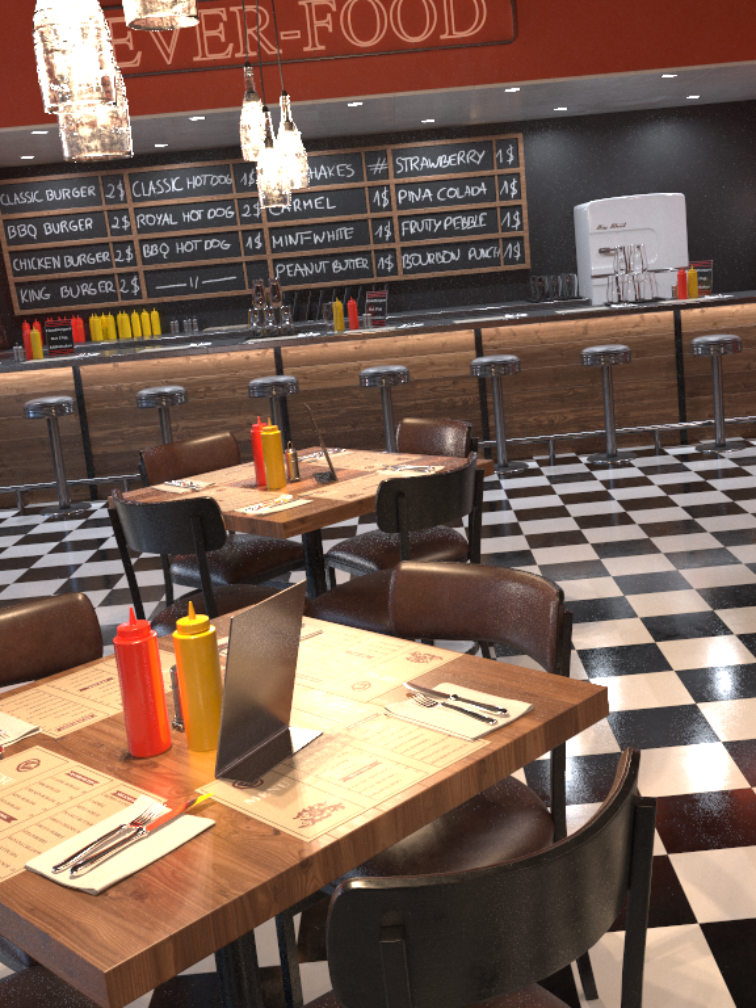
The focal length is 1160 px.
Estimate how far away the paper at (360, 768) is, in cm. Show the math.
Endpoints: (204, 790), (483, 742)
Actual size ≈ 42.3 cm
Size in the image = √((483 − 204)² + (790 − 742)²) = 283 px
Depth = focal length × actual size / size in the image = 1160 × 42.3 / 283 = 173.4 cm
